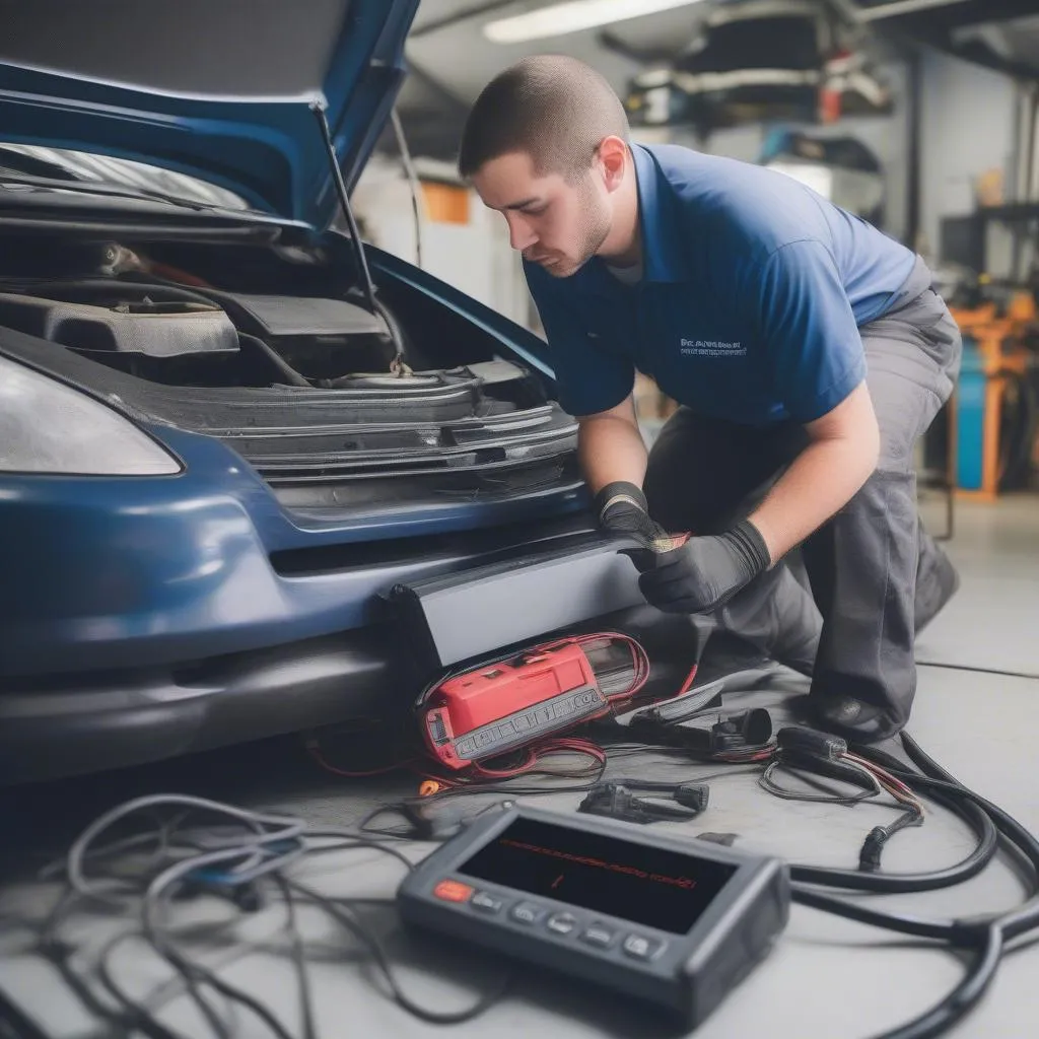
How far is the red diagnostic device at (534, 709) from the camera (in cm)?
138.2
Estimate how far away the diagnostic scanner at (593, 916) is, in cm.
97.4
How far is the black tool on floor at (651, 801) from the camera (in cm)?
131.7
